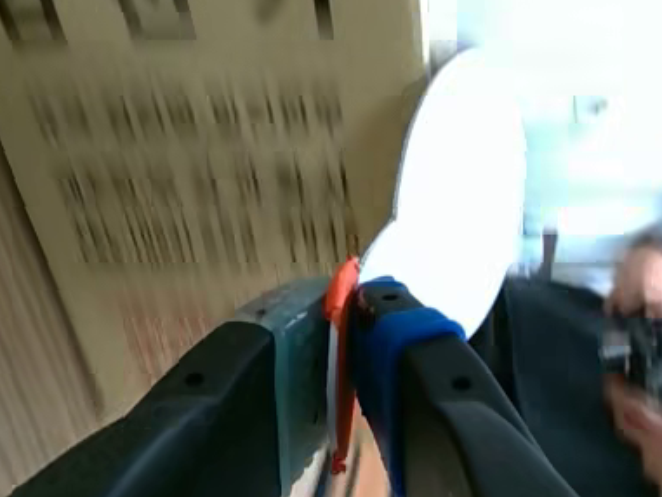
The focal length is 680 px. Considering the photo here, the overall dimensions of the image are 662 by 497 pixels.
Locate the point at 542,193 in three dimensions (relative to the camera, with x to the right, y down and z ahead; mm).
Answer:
(866, -225, 2721)

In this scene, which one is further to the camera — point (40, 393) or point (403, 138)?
point (40, 393)

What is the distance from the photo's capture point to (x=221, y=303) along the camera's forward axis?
177mm

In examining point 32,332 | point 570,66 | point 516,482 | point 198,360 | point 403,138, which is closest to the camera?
point 516,482

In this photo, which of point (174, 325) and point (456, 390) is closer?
point (456, 390)

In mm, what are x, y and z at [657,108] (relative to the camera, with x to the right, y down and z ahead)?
(1208, -522, 2423)

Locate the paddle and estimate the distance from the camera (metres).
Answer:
(463, 195), 0.167 metres

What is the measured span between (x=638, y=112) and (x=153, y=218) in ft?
8.583

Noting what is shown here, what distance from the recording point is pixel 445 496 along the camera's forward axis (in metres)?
0.074

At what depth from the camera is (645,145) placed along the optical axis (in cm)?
248.4

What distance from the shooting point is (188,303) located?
18.0 centimetres

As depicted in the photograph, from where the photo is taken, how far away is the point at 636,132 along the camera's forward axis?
246.5 centimetres

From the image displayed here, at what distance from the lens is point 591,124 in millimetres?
2518

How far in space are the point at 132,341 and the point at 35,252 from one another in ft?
0.110

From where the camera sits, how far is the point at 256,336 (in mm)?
91

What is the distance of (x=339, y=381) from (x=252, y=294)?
0.066m

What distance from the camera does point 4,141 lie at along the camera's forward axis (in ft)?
0.548

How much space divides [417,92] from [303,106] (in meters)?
0.024
